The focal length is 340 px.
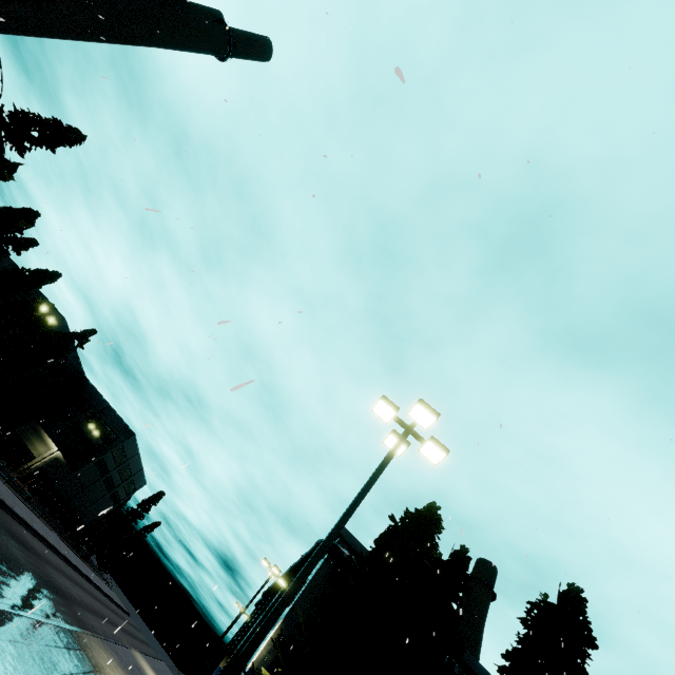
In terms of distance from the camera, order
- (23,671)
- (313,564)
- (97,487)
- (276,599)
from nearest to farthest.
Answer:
(313,564) < (23,671) < (276,599) < (97,487)

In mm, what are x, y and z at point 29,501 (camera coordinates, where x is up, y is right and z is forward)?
(-18116, -34077, 37281)

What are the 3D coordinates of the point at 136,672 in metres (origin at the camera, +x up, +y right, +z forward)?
(-27.83, -16.70, 28.05)

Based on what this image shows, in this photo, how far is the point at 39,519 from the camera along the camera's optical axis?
127 feet

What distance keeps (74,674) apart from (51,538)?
103 feet

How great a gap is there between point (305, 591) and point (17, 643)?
19386 mm

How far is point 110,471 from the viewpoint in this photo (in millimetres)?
62781

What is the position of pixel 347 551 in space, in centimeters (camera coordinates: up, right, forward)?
(-1810, 85, 2861)

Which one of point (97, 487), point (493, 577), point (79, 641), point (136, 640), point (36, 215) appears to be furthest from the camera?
point (97, 487)

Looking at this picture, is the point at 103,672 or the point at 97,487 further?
the point at 97,487

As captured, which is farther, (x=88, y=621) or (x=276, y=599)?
(x=276, y=599)

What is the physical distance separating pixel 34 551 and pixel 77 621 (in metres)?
6.62

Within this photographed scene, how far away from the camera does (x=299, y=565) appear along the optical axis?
33.0 meters

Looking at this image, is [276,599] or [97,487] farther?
[97,487]

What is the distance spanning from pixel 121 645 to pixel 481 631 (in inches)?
1324

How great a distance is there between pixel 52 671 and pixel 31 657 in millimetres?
1523

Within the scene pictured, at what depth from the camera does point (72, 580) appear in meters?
32.3

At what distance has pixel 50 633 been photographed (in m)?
14.1

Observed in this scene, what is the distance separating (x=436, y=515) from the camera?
20.4m

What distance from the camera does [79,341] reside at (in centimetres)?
4212

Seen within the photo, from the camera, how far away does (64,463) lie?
51.5m

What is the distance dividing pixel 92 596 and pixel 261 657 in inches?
1132

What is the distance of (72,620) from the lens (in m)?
21.1
